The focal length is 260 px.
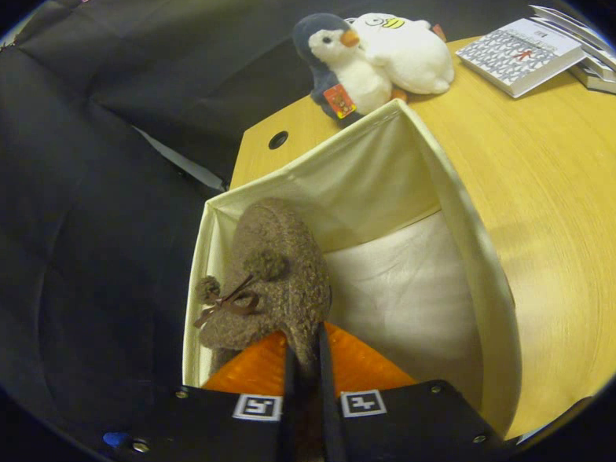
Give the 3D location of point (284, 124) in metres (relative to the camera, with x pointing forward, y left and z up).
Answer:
(0.572, 0.057, 0.294)

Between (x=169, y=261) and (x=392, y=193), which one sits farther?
(x=169, y=261)

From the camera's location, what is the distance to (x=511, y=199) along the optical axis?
8.82 inches

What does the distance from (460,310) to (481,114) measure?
0.31 meters

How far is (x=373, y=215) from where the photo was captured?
24.9 cm

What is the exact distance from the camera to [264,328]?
0.13m

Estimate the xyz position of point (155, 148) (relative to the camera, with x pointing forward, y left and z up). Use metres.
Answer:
(0.757, 0.542, 0.336)

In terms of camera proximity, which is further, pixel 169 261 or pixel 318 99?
pixel 169 261

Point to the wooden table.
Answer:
(570,192)

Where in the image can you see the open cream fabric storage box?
(468,224)

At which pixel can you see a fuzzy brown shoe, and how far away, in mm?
[272, 271], 148 mm

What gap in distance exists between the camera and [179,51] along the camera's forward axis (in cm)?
47.0

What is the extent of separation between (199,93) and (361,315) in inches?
30.30

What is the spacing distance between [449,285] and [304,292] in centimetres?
17.1

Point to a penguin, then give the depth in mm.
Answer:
(335, 63), 290 mm

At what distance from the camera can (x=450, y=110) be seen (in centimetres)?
30.9

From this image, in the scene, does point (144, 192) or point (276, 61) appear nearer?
point (276, 61)

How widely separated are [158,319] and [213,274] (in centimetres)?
58.6

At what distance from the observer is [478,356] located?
0.18 metres

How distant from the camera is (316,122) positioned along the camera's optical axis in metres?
0.50

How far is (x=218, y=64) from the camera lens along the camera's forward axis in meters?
0.53
